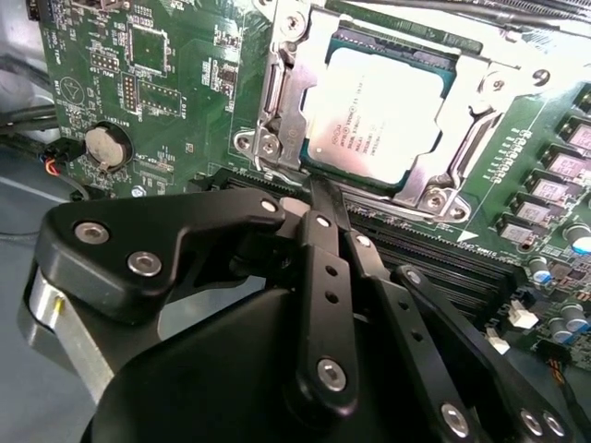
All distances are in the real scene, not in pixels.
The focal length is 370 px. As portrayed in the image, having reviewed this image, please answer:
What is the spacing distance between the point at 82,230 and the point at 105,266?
0.01 metres

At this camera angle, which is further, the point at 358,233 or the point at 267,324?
the point at 358,233

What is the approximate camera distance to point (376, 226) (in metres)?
0.16

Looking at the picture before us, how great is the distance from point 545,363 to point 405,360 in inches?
5.92

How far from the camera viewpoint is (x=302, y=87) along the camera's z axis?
0.13 meters

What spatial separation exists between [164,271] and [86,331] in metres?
0.02

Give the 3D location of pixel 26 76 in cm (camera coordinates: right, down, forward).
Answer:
(-13.8, -7.4, 18.7)

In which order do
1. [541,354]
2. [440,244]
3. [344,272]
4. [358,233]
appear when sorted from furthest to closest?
[541,354]
[440,244]
[358,233]
[344,272]

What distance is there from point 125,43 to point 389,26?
10.5cm

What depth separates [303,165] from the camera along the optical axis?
0.504 feet

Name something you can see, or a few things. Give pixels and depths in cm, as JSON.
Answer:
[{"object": "green motherboard", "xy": [176, 75], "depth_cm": 15.0}]

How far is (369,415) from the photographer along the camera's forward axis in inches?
2.75

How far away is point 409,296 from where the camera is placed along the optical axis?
0.10 m

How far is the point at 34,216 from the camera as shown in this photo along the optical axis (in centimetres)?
18.8

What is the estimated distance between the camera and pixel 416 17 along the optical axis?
0.12 metres

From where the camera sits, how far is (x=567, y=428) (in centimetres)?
8.4

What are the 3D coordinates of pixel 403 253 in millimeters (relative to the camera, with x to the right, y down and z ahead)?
(49, 16, 167)

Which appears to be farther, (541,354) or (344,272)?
(541,354)
